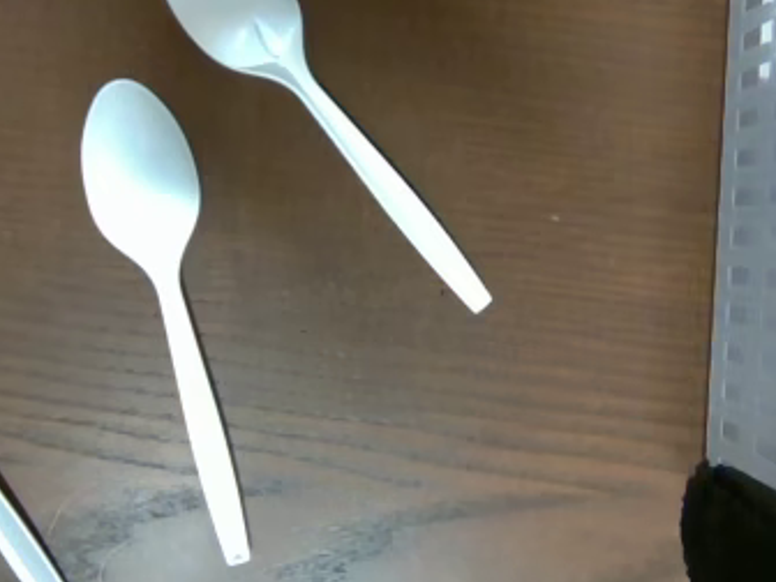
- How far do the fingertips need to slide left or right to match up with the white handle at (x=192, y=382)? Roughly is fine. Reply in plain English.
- The horizontal offset in the image from the tool tip to the white handle at (x=192, y=382) is 4 cm left.
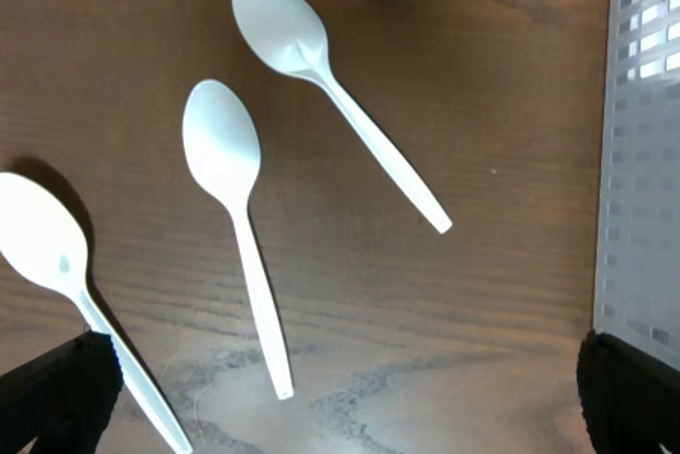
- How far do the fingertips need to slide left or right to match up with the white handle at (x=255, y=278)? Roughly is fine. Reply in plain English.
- The horizontal offset in the image from the tool tip to the white handle at (x=255, y=278) is 4 cm left.
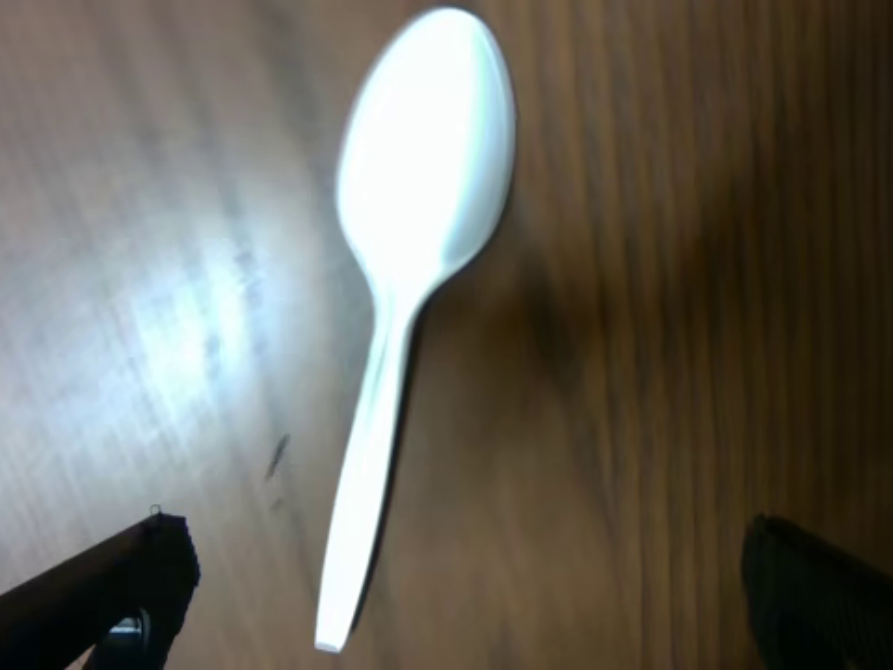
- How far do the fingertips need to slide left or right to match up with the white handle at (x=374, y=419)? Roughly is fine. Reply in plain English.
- The horizontal offset in the image from the tool tip to the white handle is 2 cm left.
